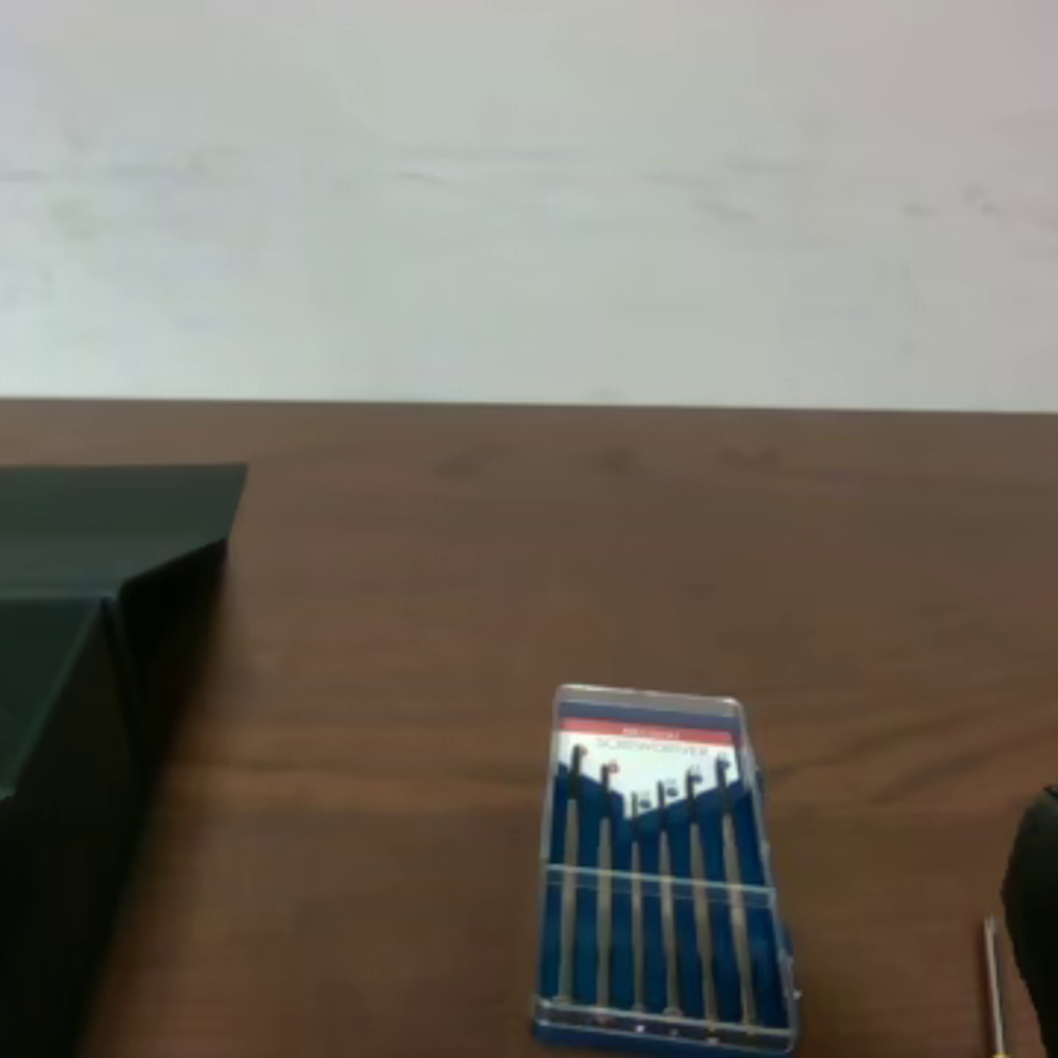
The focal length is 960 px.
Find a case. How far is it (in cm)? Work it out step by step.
Location: (668, 950)
Edges: (540, 865), (772, 877)
Span in the image = sqrt((772 - 540)**2 + (877 - 865)**2) = 232 px
Physical span ~ 7.0 cm
Depth = focal length * physical span / span in the image = 960 * 7.0 / 232 = 29.0 cm
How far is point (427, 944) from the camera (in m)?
0.280
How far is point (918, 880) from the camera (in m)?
0.304
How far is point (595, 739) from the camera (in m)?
0.353
